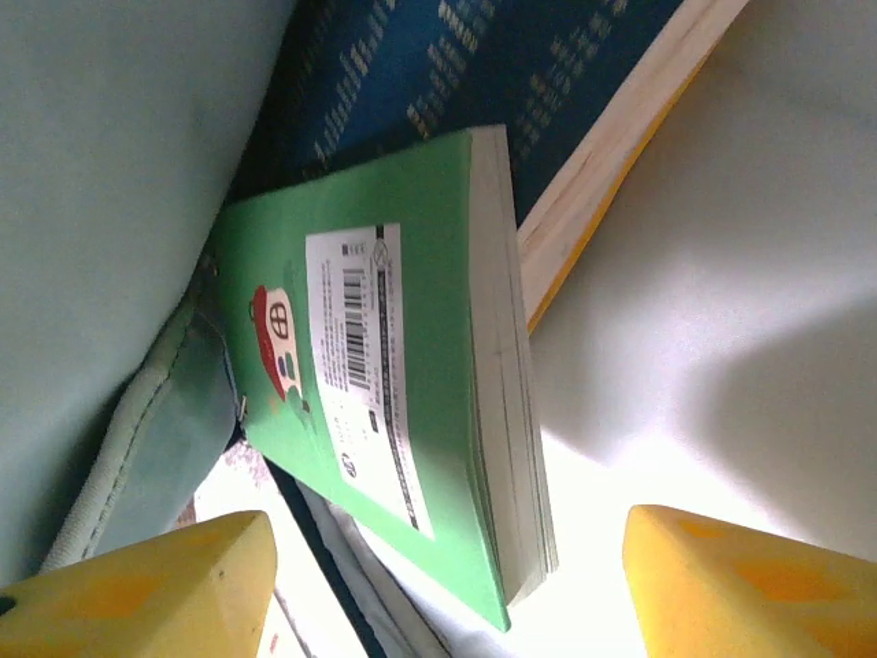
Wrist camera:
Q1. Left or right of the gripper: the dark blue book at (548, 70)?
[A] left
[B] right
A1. [B] right

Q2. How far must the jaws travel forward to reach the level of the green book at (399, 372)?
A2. 19mm.

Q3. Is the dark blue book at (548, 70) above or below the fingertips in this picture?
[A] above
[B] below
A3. [A] above

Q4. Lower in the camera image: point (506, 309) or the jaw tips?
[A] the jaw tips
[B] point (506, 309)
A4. [A] the jaw tips

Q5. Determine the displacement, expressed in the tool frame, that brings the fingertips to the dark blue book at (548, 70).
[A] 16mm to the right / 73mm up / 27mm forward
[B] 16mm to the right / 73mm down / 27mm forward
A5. [A] 16mm to the right / 73mm up / 27mm forward

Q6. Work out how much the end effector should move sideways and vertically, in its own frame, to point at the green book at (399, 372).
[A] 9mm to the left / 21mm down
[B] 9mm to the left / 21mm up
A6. [B] 9mm to the left / 21mm up

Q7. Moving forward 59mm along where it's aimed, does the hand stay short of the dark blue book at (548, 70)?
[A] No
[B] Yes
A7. [A] No

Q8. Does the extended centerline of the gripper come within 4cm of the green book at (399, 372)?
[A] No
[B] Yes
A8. [B] Yes

